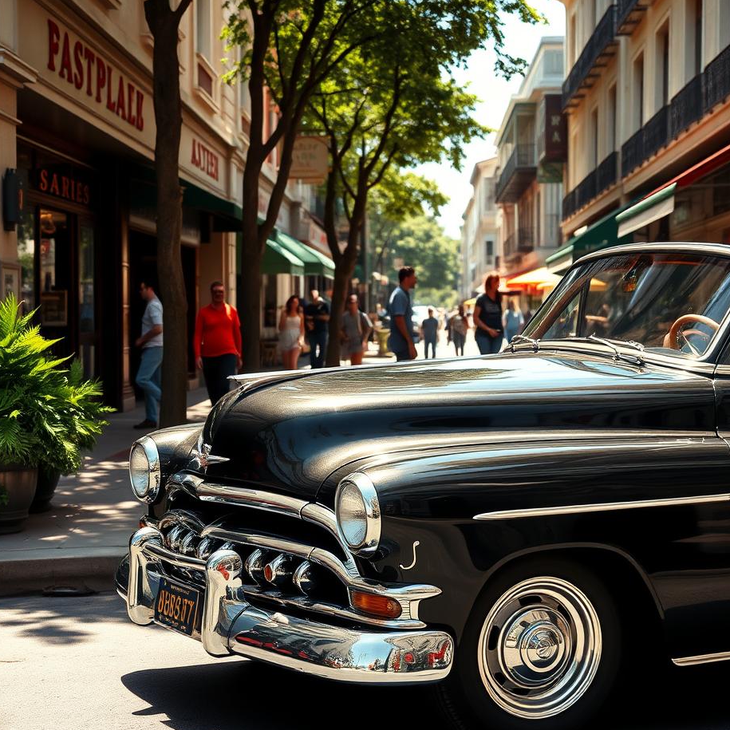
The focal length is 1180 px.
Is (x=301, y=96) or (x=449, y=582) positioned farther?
(x=301, y=96)

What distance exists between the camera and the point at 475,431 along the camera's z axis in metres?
4.23

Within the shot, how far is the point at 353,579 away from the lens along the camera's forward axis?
3665 mm

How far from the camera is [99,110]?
13555 millimetres

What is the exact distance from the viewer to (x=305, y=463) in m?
4.08

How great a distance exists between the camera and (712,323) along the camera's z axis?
4.65 m

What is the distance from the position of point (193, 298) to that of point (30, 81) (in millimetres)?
11271

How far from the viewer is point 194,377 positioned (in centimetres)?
2135

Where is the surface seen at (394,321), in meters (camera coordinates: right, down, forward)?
(0.36, -0.53, 14.37)

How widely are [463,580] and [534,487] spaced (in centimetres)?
40

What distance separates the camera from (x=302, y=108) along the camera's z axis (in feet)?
51.8

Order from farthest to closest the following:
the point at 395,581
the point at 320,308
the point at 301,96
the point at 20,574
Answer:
1. the point at 320,308
2. the point at 301,96
3. the point at 20,574
4. the point at 395,581

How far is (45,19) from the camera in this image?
38.6 ft

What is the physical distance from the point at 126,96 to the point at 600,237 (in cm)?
1028

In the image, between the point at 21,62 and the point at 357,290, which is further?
the point at 357,290

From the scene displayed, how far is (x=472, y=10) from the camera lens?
16.2m

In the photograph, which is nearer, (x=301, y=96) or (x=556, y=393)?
(x=556, y=393)

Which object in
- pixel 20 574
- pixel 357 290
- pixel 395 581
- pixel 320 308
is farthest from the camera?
pixel 357 290

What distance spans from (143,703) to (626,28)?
2693 cm

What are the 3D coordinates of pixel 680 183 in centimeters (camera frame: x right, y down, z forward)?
(406, -234, 1515)

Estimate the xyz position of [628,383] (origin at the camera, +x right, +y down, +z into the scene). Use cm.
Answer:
(100, 7, 448)

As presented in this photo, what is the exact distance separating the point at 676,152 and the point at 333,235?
702cm

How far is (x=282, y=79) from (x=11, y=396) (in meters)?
10.5
